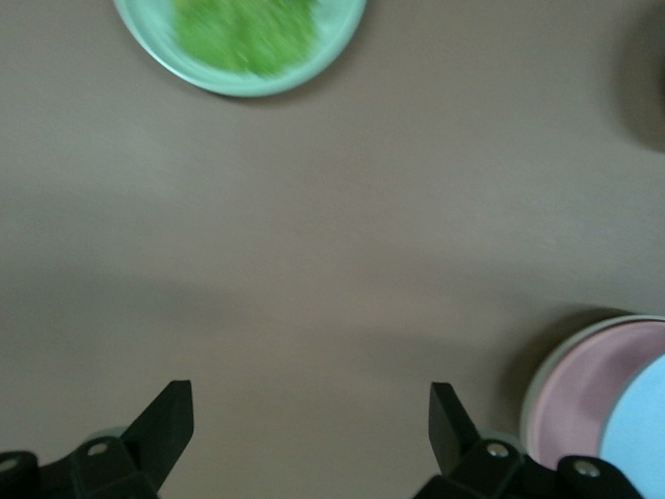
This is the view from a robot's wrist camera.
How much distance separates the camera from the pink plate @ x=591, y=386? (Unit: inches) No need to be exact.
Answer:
13 in
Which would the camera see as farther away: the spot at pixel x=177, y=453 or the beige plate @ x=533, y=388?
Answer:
The beige plate @ x=533, y=388
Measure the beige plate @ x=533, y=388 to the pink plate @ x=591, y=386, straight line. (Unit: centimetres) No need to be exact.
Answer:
5 cm
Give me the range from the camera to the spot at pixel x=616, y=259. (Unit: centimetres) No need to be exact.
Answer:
36 cm
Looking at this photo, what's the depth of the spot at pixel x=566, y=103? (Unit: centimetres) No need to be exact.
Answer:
35 cm
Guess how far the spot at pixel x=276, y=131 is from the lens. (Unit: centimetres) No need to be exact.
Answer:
34 cm
